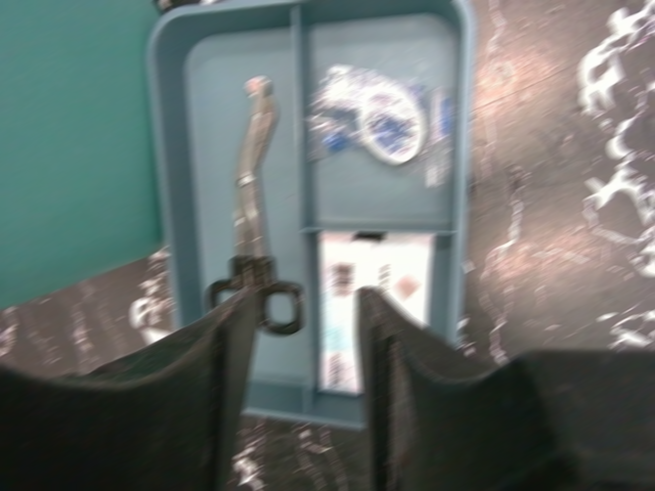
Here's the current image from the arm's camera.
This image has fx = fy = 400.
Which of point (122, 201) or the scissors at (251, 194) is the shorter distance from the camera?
point (122, 201)

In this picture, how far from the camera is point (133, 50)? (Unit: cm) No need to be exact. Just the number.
19

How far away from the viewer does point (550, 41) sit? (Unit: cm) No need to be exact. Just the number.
18

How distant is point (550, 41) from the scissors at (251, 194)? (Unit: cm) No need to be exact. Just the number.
16

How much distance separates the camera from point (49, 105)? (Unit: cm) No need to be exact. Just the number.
15

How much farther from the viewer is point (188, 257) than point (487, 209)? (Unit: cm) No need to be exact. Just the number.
3

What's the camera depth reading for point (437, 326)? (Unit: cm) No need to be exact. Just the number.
21

